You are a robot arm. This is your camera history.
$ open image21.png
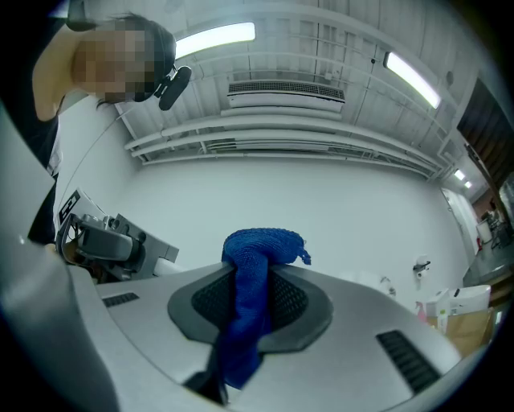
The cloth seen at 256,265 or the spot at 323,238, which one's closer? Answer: the cloth seen at 256,265
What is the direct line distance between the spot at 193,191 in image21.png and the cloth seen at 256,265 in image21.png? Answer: 1440mm
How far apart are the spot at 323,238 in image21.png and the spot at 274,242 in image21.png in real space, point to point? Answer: 1041mm
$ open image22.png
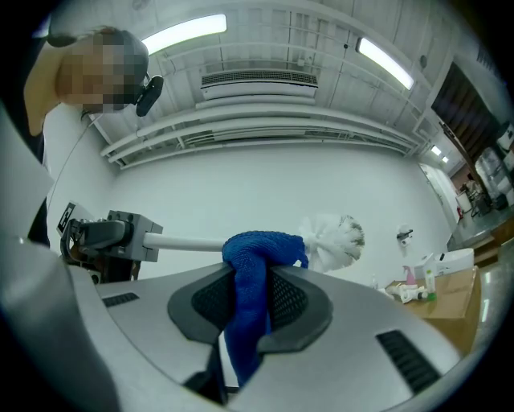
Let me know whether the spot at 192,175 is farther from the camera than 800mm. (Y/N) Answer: Y
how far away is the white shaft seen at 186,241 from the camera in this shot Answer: 133mm
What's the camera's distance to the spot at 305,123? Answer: 1258mm
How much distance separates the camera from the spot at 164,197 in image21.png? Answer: 1310mm
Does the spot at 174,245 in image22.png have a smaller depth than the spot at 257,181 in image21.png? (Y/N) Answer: Y
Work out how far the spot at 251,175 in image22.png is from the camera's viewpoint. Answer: 1305mm
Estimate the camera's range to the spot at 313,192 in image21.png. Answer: 1201mm
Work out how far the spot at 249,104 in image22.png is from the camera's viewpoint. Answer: 1086mm
